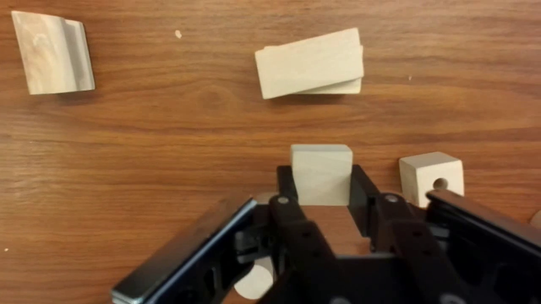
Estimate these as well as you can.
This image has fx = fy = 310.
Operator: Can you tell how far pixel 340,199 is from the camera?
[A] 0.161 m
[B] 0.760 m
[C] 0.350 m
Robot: A
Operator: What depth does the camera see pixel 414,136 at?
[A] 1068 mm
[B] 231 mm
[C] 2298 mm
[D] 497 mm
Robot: B
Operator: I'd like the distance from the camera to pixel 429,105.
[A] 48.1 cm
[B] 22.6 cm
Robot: B
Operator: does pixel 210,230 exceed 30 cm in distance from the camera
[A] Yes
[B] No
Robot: B
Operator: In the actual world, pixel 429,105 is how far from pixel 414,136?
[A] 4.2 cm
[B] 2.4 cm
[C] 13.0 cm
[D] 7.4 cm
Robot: B
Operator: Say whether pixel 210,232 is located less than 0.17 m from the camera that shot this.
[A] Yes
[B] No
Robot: A
